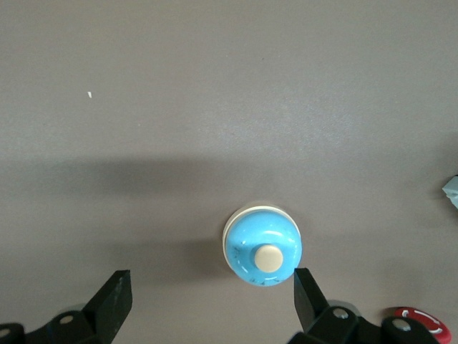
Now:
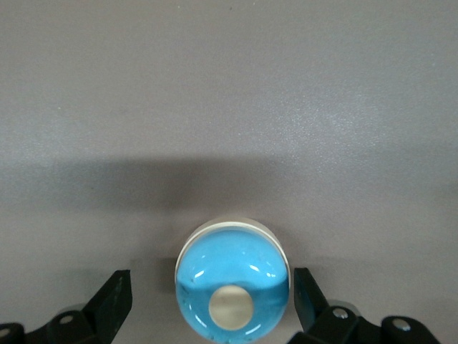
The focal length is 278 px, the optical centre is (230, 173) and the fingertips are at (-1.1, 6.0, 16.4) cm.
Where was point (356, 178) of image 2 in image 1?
[345, 177]
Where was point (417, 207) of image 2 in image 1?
[384, 197]
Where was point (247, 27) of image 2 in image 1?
[272, 70]
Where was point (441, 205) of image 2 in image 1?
[399, 195]
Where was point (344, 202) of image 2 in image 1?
[336, 193]
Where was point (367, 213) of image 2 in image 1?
[351, 201]
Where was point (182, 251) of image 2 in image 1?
[227, 228]
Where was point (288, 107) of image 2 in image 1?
[293, 123]
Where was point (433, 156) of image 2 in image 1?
[395, 162]
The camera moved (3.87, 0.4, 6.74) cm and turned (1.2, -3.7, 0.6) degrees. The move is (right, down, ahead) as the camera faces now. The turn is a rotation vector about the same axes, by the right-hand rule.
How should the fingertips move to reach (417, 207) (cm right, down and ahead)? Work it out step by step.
Match in image 1: (384, 197)
Lens distortion: small
Corrected for the turn = (384, 197) rotated by (-1.2, 3.7, -0.6) degrees = (409, 202)
Parallax in x = 409 - 417 = -8 px, too small to triangulate
Depth ≈ 15.5 cm
Right of the camera ≈ 10.6 cm
Down from the camera ≈ 1.9 cm
Offset = (right, down, depth) - fingertips = (10.6, 1.9, 15.5) - (-1.1, 6.0, 16.4) = (11.7, -4.1, -0.9) cm
Would closing now pinch that exact spot? no
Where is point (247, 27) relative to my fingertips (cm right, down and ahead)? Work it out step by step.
Match in image 1: (272, 70)
Lens distortion: small
Corrected for the turn = (272, 70) rotated by (-1.2, 3.7, -0.6) degrees = (289, 75)
Parallax in y = 75 - 27 = 48 px
Pixels from centre = 75 - 173 = -98 px
Depth = (focal length × move down - pixels from centre × move ahead) / parallax = (278 × 0.4 - (-98) × 6.74) / 48 = (111.2 - (-660.52)) / 48 = 771.72 / 48 = 16.1 cm
Right of the camera = (x - centre x) × depth / focal length = (247 - 230) × 16.1 / 278 = 1.0 cm
Down from the camera = (y - centre y) × depth / focal length = (27 - 173) × 16.1 / 278 = -8.5 cm
Offset = (right, down, depth) - fingertips = (1.0, -8.5, 16.1) - (-1.1, 6.0, 16.4) = (2.1, -14.5, -0.3) cm
Would closing now pinch that exact spot? no
